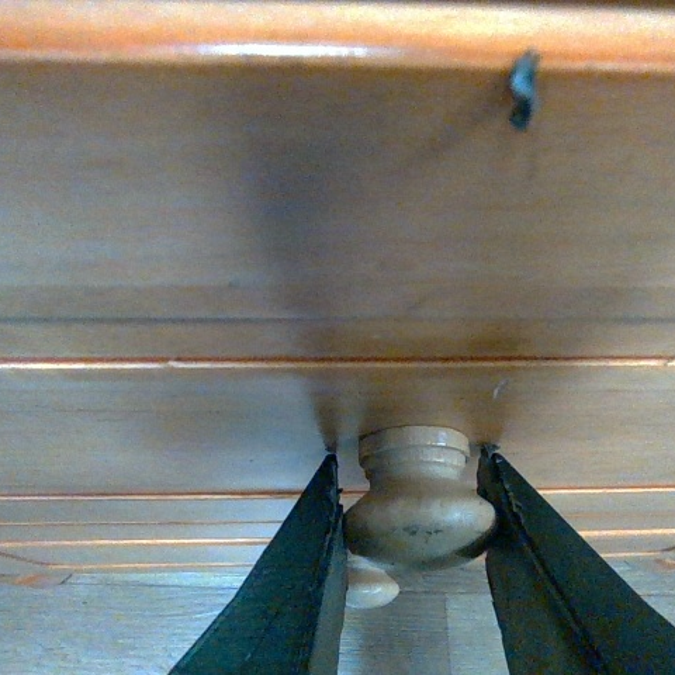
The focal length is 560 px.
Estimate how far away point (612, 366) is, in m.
0.066
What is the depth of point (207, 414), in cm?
7.6
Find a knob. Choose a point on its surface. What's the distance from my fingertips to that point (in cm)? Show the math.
Where the fingertips would meet: pixel (397, 470), depth: about 10.0 cm
Knob: pixel (419, 504), depth: about 7.6 cm
Ahead = object depth - fingertip depth = 7.6 - 10.0 = -2.4 cm
Right of the fingertips: about 0.1 cm
Down from the fingertips: about -0.1 cm
Distance = sqrt(ahead^2 + right^2 + down^2) = sqrt((-2.4)^2 + 0.1^2 + (-0.1)^2) = 2.4 cm
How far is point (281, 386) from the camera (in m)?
0.069
